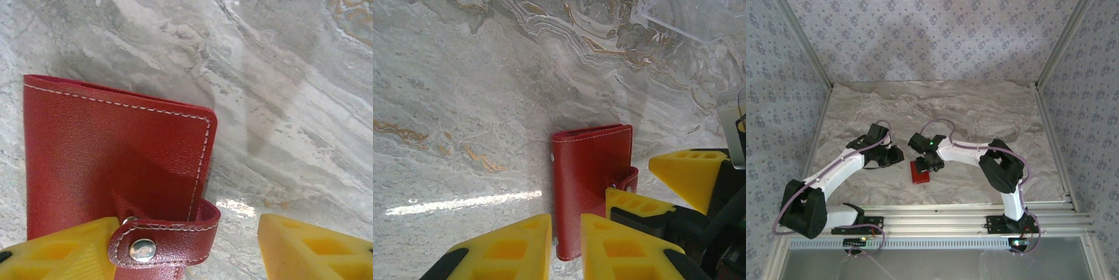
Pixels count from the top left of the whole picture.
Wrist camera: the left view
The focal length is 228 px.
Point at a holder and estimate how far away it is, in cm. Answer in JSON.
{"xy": [116, 146], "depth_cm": 8.4}
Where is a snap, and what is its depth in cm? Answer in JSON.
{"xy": [143, 249], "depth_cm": 8.0}
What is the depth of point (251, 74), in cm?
8.9
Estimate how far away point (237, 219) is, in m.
0.108
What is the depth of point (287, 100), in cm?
9.1
